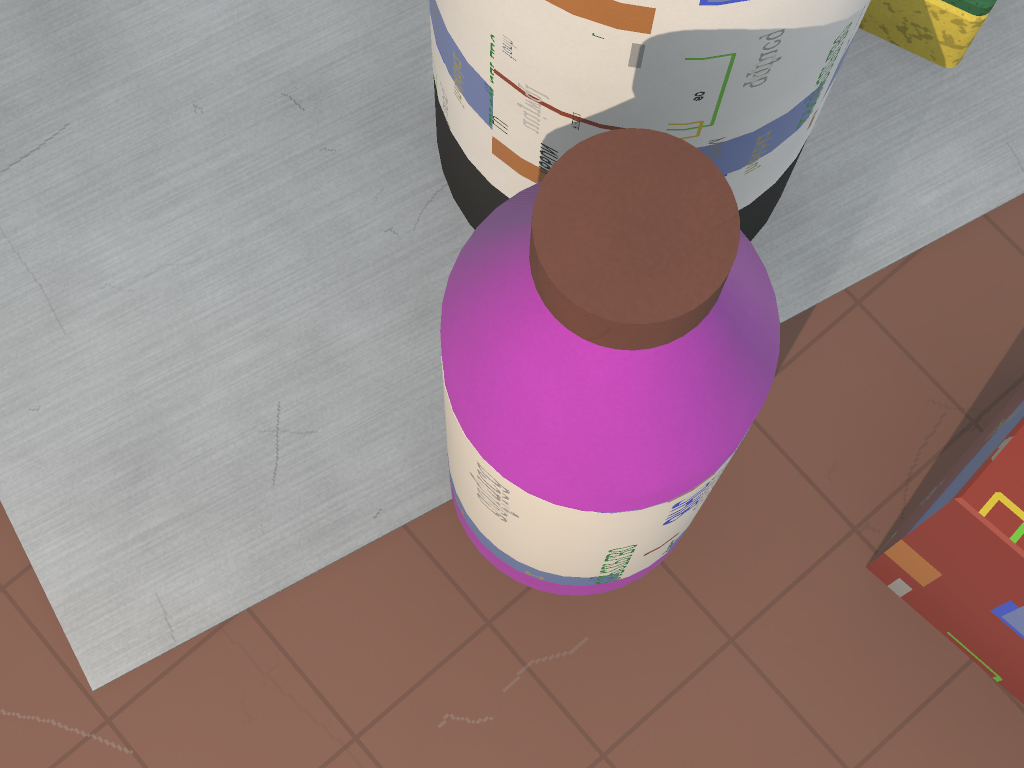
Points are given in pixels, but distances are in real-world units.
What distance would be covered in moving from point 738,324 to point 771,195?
0.122 m

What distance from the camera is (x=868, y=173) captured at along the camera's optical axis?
1.402 feet

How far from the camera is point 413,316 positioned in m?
0.415

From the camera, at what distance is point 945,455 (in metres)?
0.410

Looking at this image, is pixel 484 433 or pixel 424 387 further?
pixel 424 387

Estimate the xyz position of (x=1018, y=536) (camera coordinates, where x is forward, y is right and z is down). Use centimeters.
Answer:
(32.5, 9.4, 2.8)

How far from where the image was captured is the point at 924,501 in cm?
39.8

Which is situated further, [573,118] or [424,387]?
[424,387]

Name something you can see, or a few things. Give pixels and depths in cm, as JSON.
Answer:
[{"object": "bottle", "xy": [602, 361], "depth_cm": 26.6}]

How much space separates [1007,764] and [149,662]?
19.4cm

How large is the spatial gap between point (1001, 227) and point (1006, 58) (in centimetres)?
4.5

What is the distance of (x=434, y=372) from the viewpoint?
411 millimetres

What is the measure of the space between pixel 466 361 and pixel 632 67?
0.059 metres

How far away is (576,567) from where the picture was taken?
36.1 centimetres

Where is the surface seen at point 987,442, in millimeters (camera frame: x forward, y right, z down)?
(367, 100, 12)

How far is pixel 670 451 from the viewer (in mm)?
284

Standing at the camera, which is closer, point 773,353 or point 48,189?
point 773,353

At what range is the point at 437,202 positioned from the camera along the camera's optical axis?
423 mm
